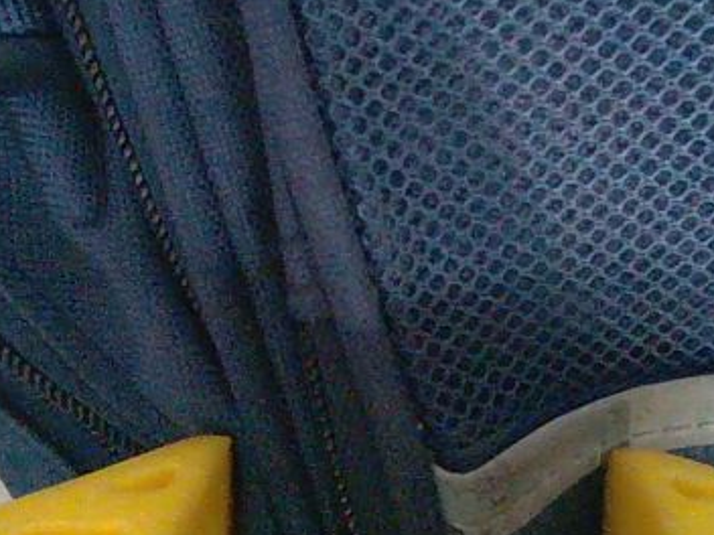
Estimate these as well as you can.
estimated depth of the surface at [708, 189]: 7.5 centimeters
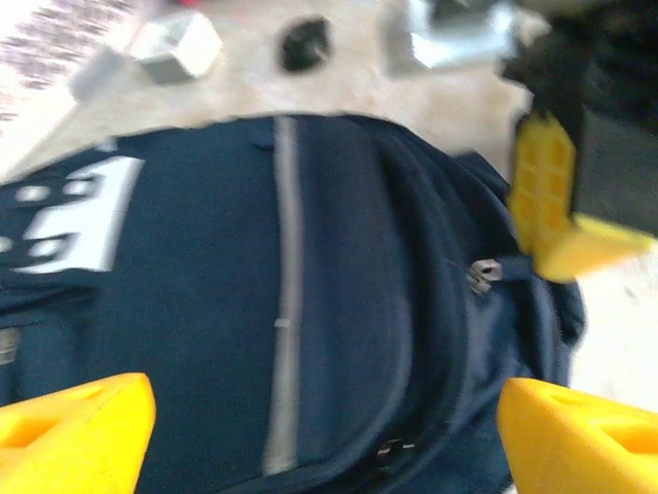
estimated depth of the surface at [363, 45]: 45.6 centimeters
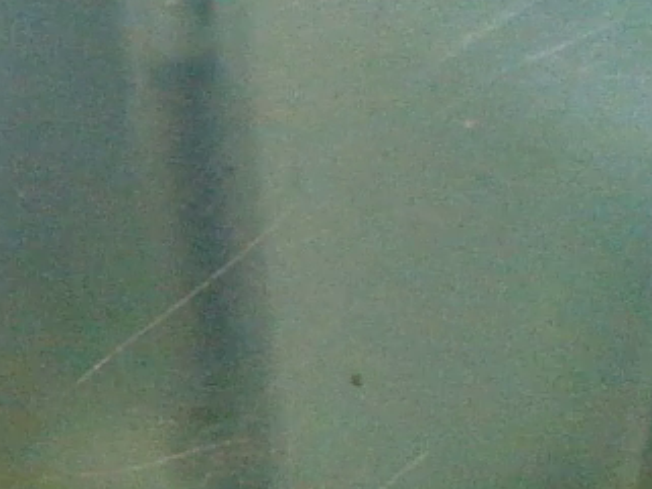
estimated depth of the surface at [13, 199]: 5.9 centimeters
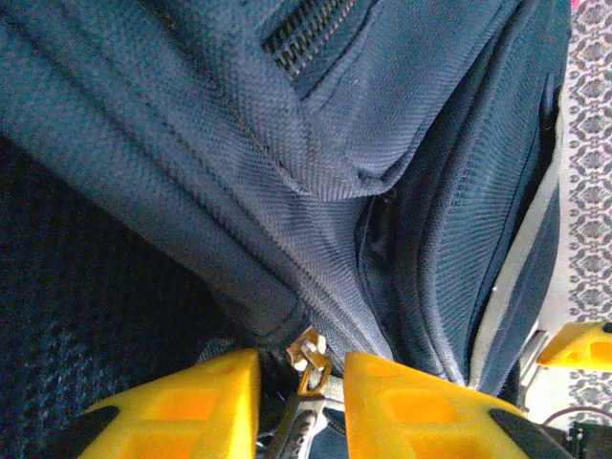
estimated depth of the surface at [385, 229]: 11.5 centimeters
